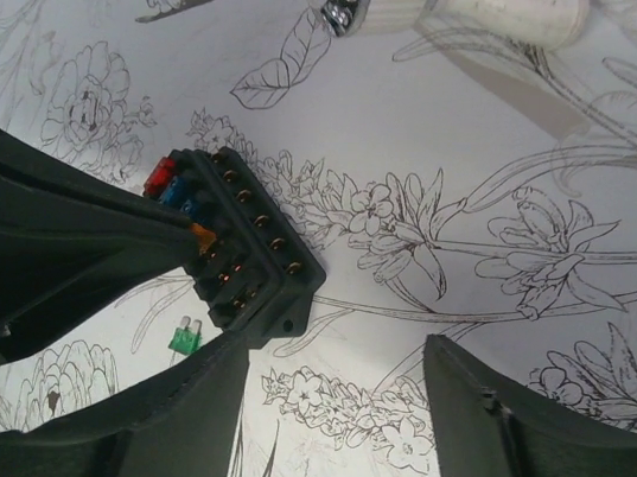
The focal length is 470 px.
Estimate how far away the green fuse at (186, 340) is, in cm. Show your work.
Real span ≈ 1.8 cm
Edge pixels: (181, 353), (194, 321)
Apparent span = √((194 − 181)² + (353 − 321)²) = 35 px
Depth = focal length × real span ÷ apparent span = 470 × 1.8 ÷ 35 = 24.2 cm
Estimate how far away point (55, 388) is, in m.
0.315
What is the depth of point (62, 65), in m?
0.352
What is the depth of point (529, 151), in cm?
16.6
